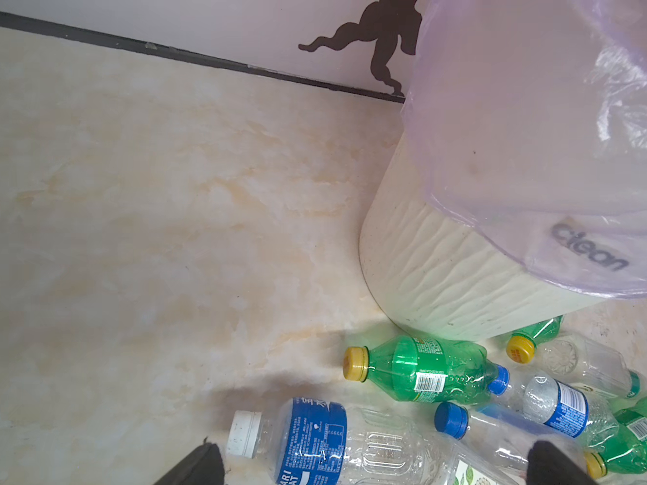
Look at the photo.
Copying the photo's arrangement of the green bottle at (426, 369) and the white-capped bottle at (325, 446) onto a shelf, which side would the green bottle at (426, 369) occupy, right or left?
right

Were the green bottle at (426, 369) exchanged with an item placed at the very middle of the picture, in which direction, right or left, would the green bottle at (426, 369) be carried?
left

